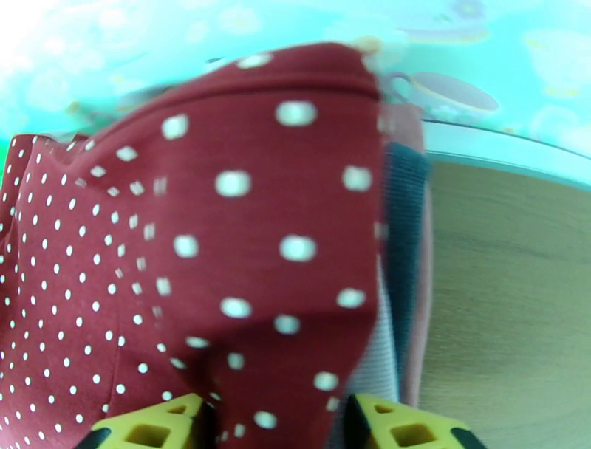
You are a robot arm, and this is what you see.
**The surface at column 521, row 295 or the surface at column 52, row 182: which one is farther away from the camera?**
surface at column 52, row 182

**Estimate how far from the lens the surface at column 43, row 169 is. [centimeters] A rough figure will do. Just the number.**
14

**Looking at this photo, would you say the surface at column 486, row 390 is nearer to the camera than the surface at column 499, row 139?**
Yes.

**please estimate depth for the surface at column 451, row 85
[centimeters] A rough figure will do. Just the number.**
12

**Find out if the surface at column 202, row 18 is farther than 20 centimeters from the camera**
No.

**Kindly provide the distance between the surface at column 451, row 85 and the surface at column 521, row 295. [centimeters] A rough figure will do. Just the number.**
11

